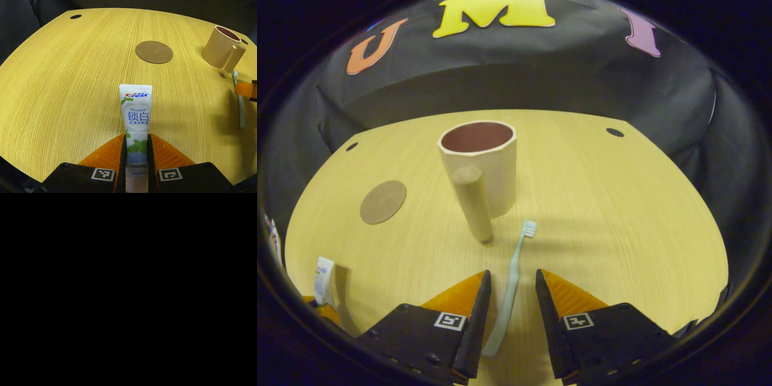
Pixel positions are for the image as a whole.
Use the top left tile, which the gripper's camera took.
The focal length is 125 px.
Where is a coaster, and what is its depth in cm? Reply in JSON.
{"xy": [154, 52], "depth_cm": 26.9}
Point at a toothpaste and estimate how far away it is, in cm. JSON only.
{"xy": [135, 125], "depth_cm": 12.3}
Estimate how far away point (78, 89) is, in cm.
19.6
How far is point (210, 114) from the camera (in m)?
0.183
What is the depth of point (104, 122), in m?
0.165
